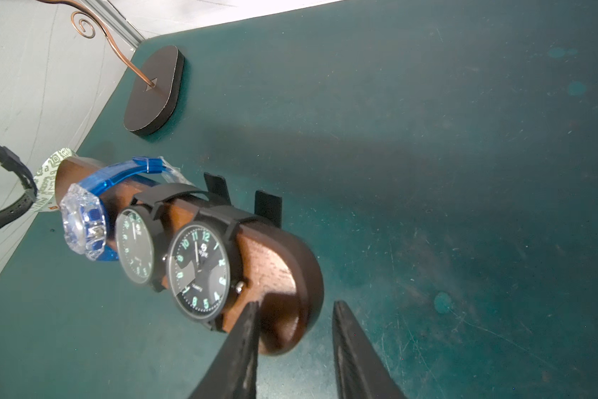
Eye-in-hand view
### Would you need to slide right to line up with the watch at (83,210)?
No.

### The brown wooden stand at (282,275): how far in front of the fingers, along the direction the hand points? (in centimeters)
0.7 centimeters.

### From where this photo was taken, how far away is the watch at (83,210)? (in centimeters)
14.3 centimeters.

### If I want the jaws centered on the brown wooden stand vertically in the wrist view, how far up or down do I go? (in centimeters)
Up: 1.4 centimeters.

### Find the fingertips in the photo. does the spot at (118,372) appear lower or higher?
Lower.

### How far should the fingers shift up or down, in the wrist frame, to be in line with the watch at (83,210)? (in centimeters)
Up: 0.8 centimeters.

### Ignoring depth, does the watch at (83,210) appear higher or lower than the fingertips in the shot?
Higher.

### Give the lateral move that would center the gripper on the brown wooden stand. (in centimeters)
Left: 0.4 centimeters.

